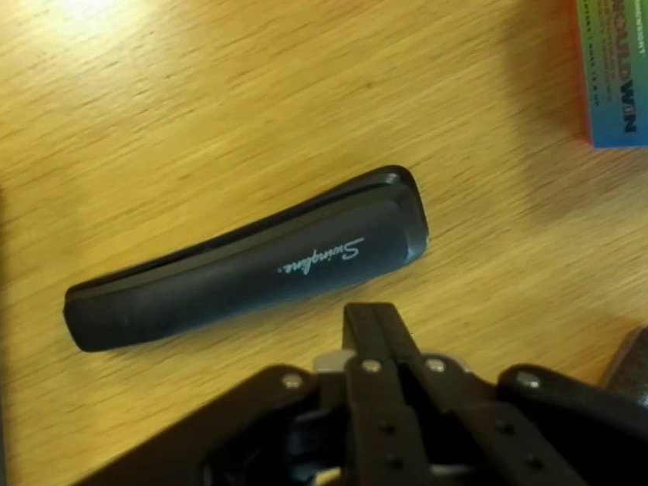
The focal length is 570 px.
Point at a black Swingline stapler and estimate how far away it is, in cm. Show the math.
Pixel: (244, 270)
Edges: (74, 340), (422, 205)
Size in pixels = √((422 - 74)² + (340 - 205)²) = 373 px
Real size ≈ 15.8 cm
Distance = focal length · real size / size in pixels = 570 · 15.8 / 373 = 24.1 cm
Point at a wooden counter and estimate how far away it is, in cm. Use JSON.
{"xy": [152, 153], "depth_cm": 26.2}
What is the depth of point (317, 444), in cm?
12.4
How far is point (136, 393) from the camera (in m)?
0.28
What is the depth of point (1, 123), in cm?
25.8
